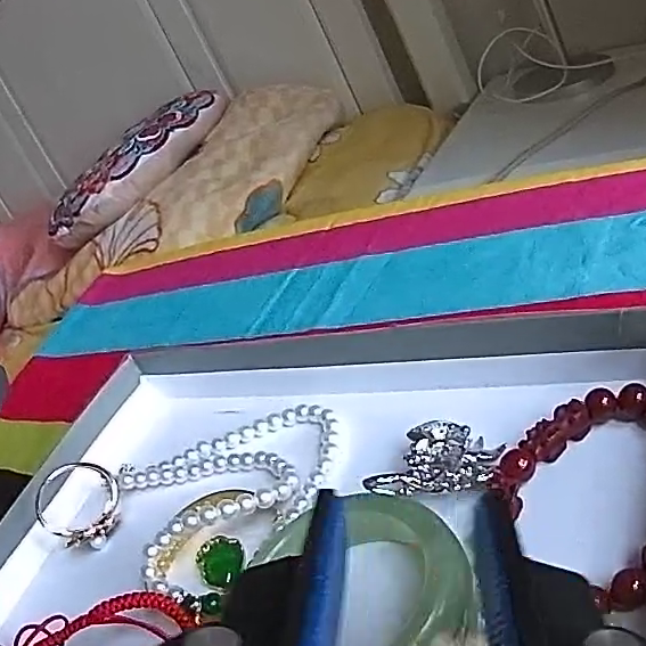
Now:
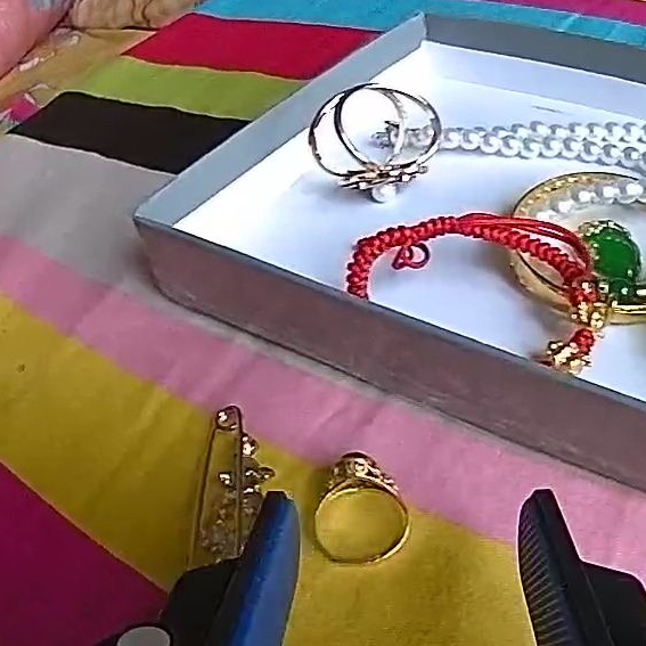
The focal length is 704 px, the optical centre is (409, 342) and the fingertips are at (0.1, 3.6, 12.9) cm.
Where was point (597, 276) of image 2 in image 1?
[193, 601]
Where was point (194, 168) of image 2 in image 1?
out of view
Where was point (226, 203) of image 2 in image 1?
[4, 580]
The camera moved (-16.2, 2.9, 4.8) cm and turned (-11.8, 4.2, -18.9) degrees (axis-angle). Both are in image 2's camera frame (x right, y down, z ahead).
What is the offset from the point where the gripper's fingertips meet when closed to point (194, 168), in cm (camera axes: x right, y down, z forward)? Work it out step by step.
Same point in image 1: out of view, so can't triangulate
Estimated depth ≈ 20.6 cm
Right of the camera ≈ -6.7 cm
Down from the camera ≈ -5.4 cm
Offset = (right, down, depth) - fingertips = (-6.7, -5.4, 20.6) - (0.1, 3.6, 12.9) = (-6.8, -9.0, 7.7) cm
Would the fingertips close on that exact spot? no
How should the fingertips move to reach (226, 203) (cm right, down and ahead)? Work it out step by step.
Same point in image 1: (4, 580)
Lens distortion: too large to triangulate
Estimated depth ≈ 22.2 cm
Right of the camera ≈ -6.0 cm
Down from the camera ≈ -4.6 cm
Offset = (right, down, depth) - fingertips = (-6.0, -4.6, 22.2) - (0.1, 3.6, 12.9) = (-6.1, -8.2, 9.3) cm
Would the fingertips close on that exact spot? no
